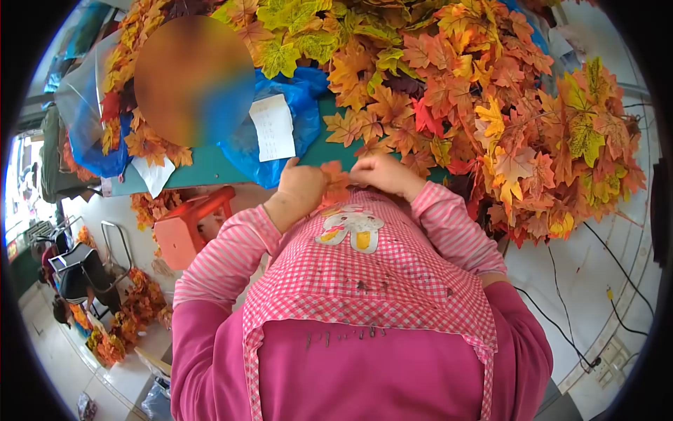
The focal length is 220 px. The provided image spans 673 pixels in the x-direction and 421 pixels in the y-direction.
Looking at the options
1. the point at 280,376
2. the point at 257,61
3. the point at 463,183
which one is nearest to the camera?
the point at 280,376

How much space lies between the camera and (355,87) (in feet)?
1.294

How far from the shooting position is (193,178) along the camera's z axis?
502mm

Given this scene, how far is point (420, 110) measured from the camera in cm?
40.3

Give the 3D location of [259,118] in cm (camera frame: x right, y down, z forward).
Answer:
(-16.8, -20.0, 40.9)

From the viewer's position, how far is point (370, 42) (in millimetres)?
356

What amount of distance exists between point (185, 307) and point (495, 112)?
0.588 meters

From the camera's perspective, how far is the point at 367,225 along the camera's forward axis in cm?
25.6

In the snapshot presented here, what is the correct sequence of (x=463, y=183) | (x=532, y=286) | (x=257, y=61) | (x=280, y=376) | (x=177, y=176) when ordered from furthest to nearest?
1. (x=532, y=286)
2. (x=177, y=176)
3. (x=463, y=183)
4. (x=257, y=61)
5. (x=280, y=376)

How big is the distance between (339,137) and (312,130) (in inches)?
2.42

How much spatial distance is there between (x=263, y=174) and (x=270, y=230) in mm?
223

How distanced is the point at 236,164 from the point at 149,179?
385mm

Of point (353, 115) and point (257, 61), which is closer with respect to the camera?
point (257, 61)

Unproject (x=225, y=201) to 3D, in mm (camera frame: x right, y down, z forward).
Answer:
(-650, -60, 1132)

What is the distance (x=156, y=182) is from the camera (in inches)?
18.98

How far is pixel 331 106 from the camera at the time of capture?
0.440 metres

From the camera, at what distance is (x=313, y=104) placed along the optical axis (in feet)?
1.365

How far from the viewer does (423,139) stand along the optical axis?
0.458m

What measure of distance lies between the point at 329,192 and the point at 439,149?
10.87 inches

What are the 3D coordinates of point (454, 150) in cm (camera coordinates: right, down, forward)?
(28.8, -15.2, 46.5)

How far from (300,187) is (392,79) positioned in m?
0.309

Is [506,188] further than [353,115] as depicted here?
No

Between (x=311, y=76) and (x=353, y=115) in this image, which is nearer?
(x=311, y=76)
